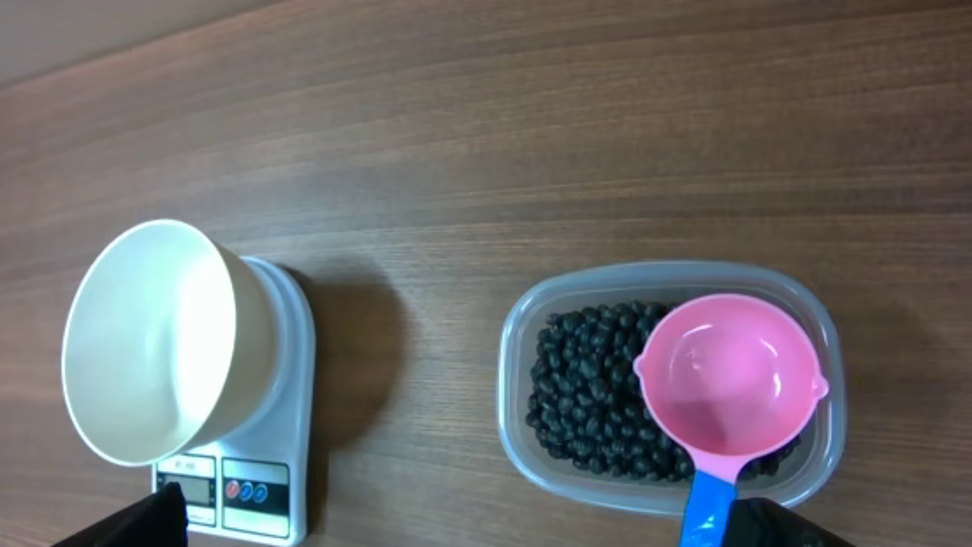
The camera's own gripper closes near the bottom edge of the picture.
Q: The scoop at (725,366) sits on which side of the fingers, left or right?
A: Right, judging by the image.
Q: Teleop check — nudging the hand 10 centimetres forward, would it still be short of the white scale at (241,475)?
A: Yes.
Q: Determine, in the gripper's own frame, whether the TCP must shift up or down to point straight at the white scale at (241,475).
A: Go down.
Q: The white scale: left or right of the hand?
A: My answer: left.
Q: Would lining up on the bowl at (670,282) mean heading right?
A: Yes.
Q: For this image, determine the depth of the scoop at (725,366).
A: That's 27.8 centimetres.
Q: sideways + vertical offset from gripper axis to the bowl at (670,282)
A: Go 10.3 centimetres right and 3.3 centimetres down.
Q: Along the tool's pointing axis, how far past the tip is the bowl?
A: Roughly 19.7 centimetres ahead of the tips.
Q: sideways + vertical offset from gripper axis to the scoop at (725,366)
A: It's 12.7 centimetres right and 6.7 centimetres down.
